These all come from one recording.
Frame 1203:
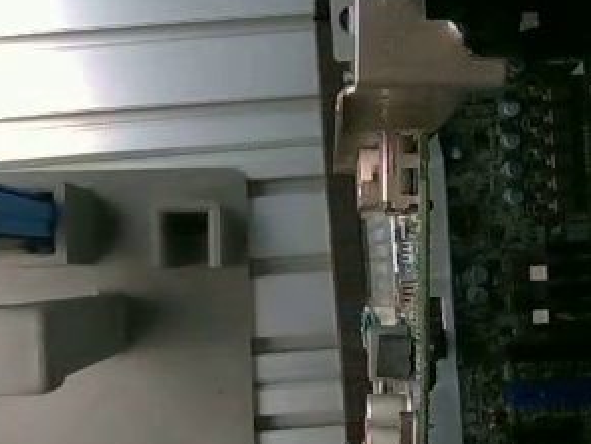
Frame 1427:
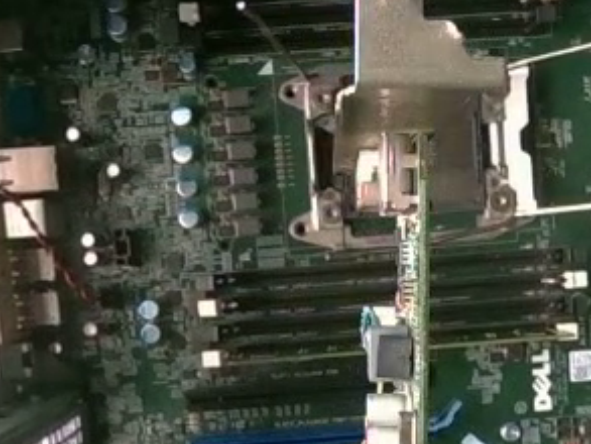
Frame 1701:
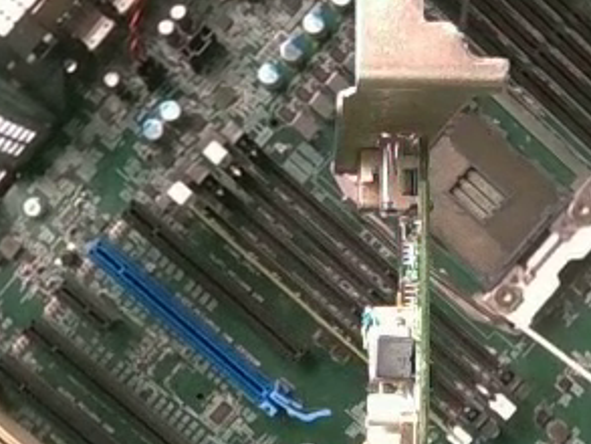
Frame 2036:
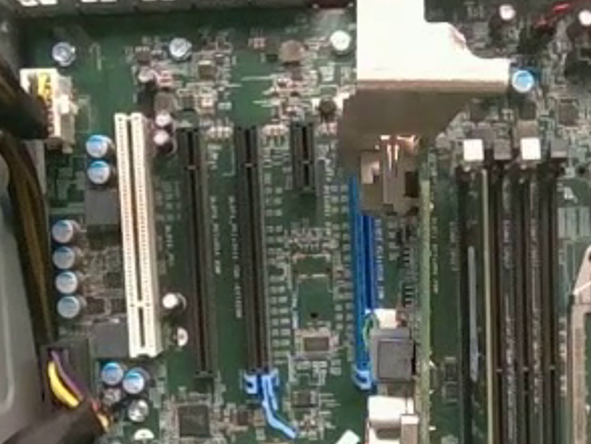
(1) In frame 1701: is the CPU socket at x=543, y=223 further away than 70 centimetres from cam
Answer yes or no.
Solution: no
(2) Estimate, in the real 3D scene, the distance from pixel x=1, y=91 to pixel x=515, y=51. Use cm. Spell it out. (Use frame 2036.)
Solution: eighteen centimetres
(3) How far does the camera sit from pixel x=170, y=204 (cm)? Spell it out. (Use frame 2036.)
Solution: thirty centimetres
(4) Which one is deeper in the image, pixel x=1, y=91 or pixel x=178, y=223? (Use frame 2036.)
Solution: pixel x=178, y=223
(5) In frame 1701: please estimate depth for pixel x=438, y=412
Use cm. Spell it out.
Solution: thirty-one centimetres
